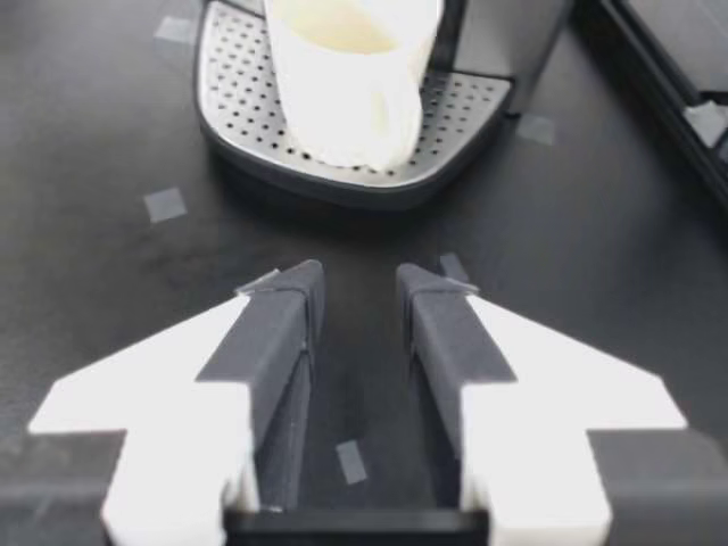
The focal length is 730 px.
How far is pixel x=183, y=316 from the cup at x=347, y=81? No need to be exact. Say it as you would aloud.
Fourteen centimetres.
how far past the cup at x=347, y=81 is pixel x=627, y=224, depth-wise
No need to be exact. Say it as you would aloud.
Ten centimetres.
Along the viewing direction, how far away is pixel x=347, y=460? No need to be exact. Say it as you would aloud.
Thirty-four centimetres.
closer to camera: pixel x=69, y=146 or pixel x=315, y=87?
Pixel x=315, y=87.
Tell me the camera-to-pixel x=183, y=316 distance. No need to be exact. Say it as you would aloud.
Thirty-seven centimetres.
